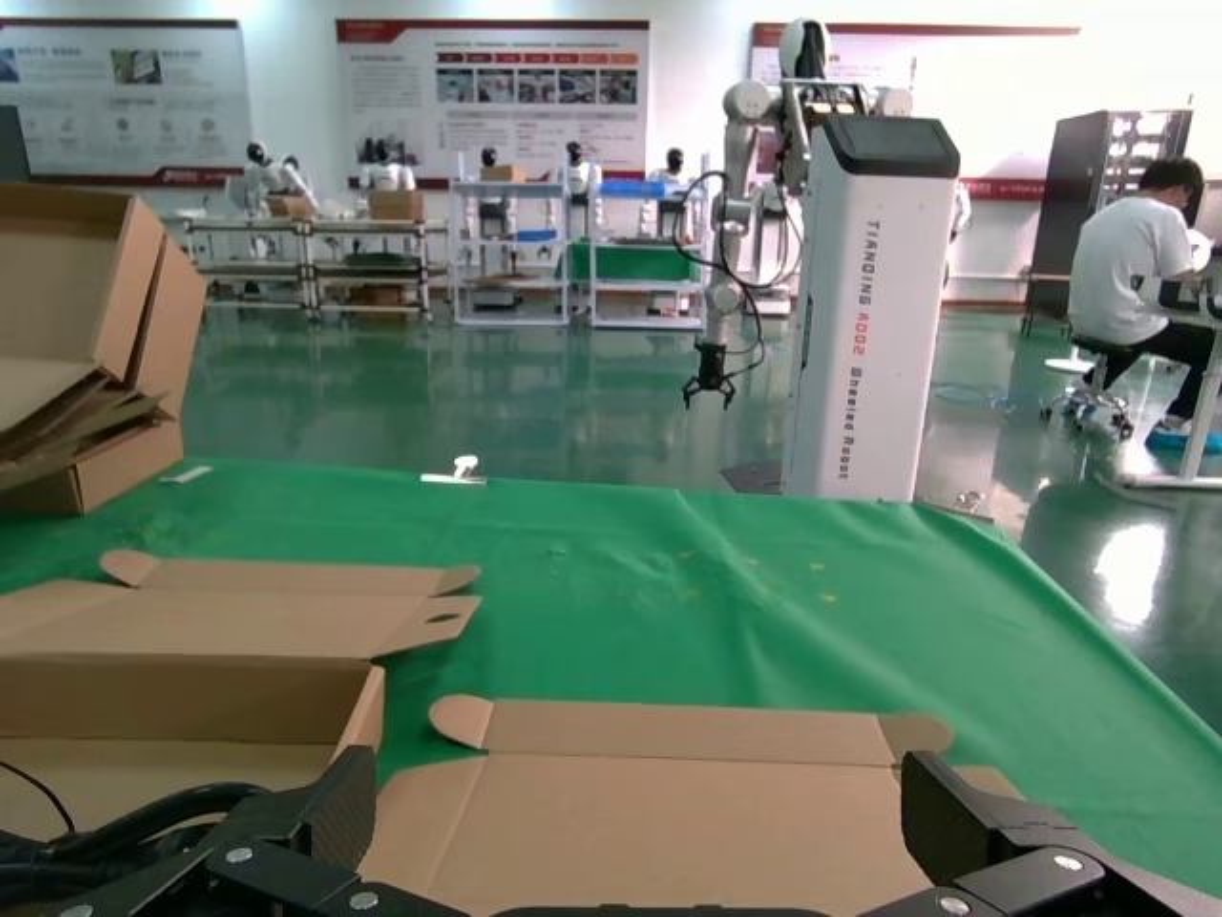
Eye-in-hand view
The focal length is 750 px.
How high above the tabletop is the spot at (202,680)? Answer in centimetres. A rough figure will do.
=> Measured up from the tabletop, the spot at (202,680) is at 4 cm.
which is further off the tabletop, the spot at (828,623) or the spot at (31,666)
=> Of the spot at (828,623) and the spot at (31,666), the spot at (31,666) is higher.
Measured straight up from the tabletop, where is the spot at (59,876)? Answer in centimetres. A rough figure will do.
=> The spot at (59,876) is 4 cm above the tabletop.
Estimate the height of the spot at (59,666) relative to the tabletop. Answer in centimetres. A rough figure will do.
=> Relative to the tabletop, the height of the spot at (59,666) is 5 cm.
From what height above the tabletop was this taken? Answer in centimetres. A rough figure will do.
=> The lens's height over the tabletop is 31 cm.
